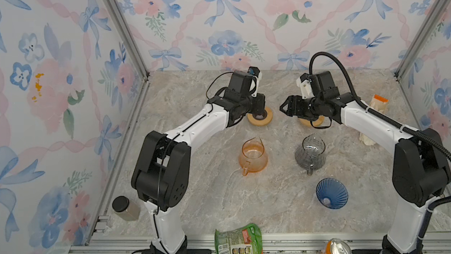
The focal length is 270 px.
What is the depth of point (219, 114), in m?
0.649
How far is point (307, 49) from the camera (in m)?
1.170
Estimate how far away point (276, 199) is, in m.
0.875
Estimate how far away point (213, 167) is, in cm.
94.0
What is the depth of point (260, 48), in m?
1.172
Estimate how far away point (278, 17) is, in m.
1.053
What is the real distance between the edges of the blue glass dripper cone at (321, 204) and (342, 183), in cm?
10.5
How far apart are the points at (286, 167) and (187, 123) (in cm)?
48.2
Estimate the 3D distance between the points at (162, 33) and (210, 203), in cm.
69.8
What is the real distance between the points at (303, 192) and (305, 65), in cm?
59.6
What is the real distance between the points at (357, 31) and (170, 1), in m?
0.750
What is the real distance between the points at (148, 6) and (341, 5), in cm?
73.0
